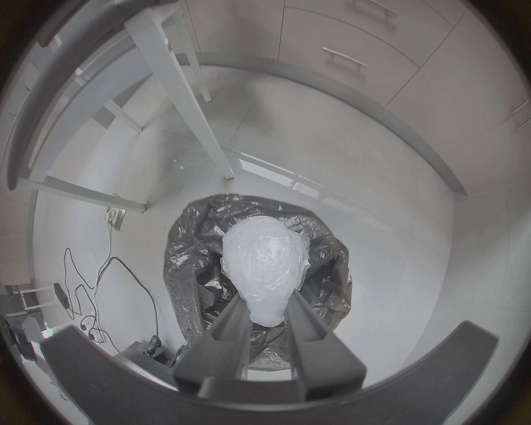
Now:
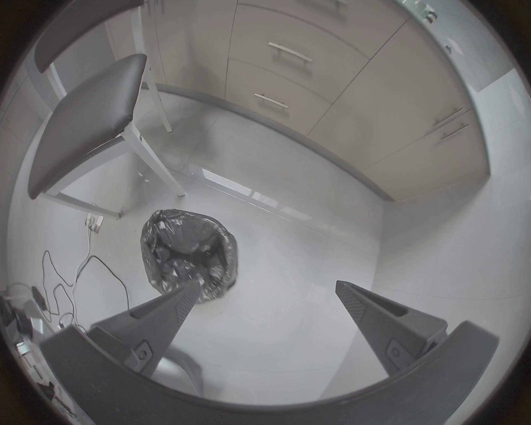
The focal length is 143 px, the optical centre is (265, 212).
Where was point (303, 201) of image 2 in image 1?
[385, 190]
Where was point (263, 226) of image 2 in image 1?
[343, 221]
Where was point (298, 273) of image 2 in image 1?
[378, 283]
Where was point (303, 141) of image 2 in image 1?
[375, 115]
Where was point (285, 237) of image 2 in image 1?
[368, 236]
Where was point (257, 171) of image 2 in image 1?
[329, 148]
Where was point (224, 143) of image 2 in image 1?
[281, 112]
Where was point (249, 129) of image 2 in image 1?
[309, 97]
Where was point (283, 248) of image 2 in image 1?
[365, 251]
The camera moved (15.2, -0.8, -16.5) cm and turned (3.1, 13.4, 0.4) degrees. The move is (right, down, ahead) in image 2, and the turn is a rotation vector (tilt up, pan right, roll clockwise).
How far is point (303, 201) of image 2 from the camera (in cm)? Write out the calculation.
Match in image 1: (385, 190)
Lens distortion: too large to triangulate
Depth ~ 71.6 cm
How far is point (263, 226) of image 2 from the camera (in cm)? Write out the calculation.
Match in image 1: (343, 221)
Lens distortion: too large to triangulate
Depth ~ 64.0 cm
